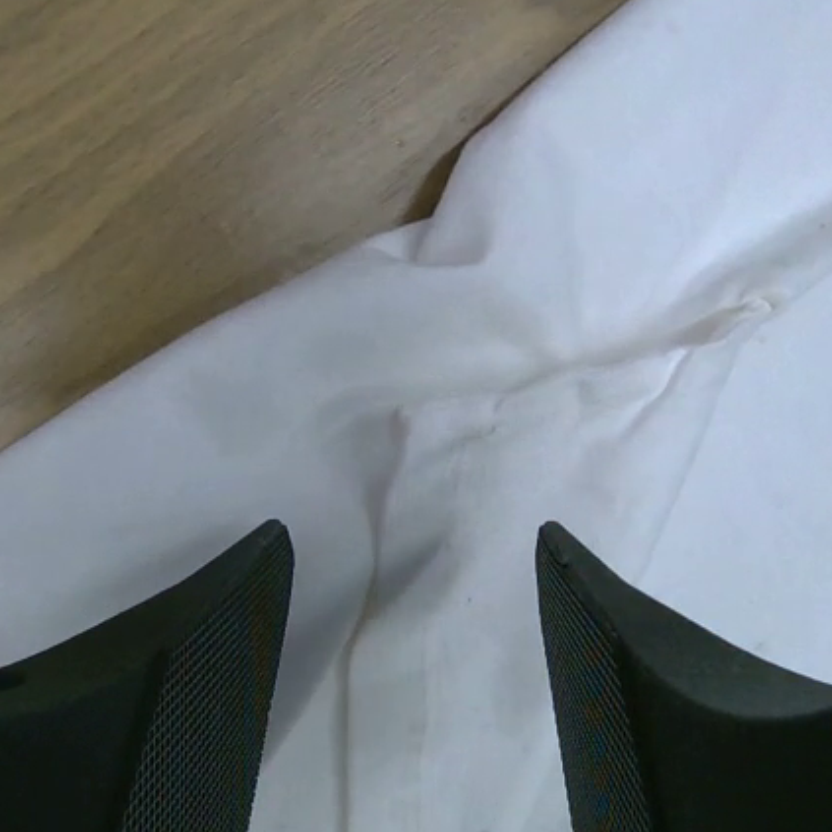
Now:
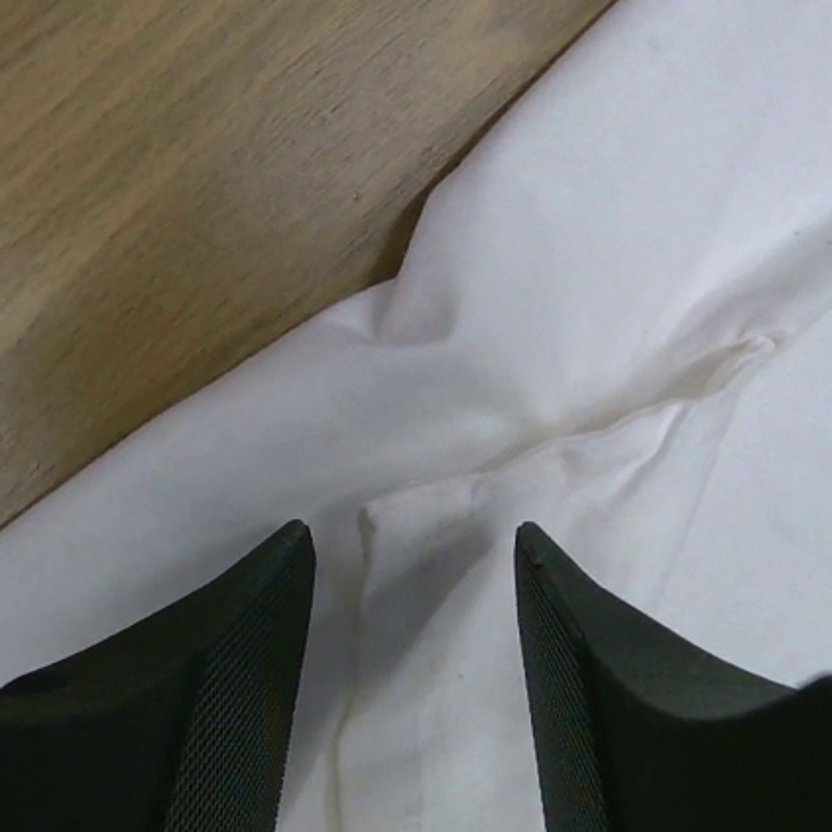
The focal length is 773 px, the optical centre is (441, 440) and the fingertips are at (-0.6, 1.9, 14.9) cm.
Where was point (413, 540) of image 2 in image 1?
[441, 444]
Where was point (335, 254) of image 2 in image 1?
[377, 193]
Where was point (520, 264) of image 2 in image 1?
[545, 212]
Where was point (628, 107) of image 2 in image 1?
[647, 82]
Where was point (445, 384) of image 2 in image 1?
[473, 313]
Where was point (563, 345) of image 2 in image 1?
[582, 287]
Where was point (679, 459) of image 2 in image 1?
[683, 400]
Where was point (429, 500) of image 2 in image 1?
[457, 410]
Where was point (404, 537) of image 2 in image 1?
[433, 441]
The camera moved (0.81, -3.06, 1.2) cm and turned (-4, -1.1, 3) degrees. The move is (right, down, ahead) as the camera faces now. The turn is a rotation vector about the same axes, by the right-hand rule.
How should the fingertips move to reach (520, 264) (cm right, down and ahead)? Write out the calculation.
In image 1: (545, 212)
Lens distortion: small
Without the rotation = (545, 212) rotated by (4, 1.1, -3) degrees = (549, 146)
Parallax in y = 146 - 264 = -118 px
Pixels from centre = 146 - 440 = -294 px
Depth = (focal length · move down - pixels from centre · move ahead) / parallax = (773 · (-3.06) - (-294) · 1.2) / (-118) = (-2365.38 - (-352.8)) / (-118) = -2012.58 / (-118) = 17.1 cm
Right of the camera = (x - centre x) · depth / focal length = (520 - 441) · 17.1 / 773 = 1.7 cm
Down from the camera = (y - centre y) · depth / focal length = (264 - 440) · 17.1 / 773 = -3.9 cm
Offset = (right, down, depth) - fingertips = (1.7, -3.9, 17.1) - (-0.6, 1.9, 14.9) = (2.3, -5.8, 2.2) cm
Is that point where the fingertips would close? no
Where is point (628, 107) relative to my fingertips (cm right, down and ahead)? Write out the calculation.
In image 1: (647, 82)
Lens distortion: small
Without the rotation = (647, 82) rotated by (4, 1.1, -3) degrees = (650, 1)
Parallax in y = 1 - 107 = -106 px
Pixels from centre = 1 - 440 = -439 px
Depth = (focal length · move down - pixels from centre · move ahead) / parallax = (773 · (-3.06) - (-439) · 1.2) / (-106) = (-2365.38 - (-526.8)) / (-106) = -1838.58 / (-106) = 17.3 cm
Right of the camera = (x - centre x) · depth / focal length = (628 - 441) · 17.3 / 773 = 4.2 cm
Down from the camera = (y - centre y) · depth / focal length = (107 - 440) · 17.3 / 773 = -7.5 cm
Offset = (right, down, depth) - fingertips = (4.2, -7.5, 17.3) - (-0.6, 1.9, 14.9) = (4.8, -9.4, 2.4) cm
Is that point where the fingertips would close? no
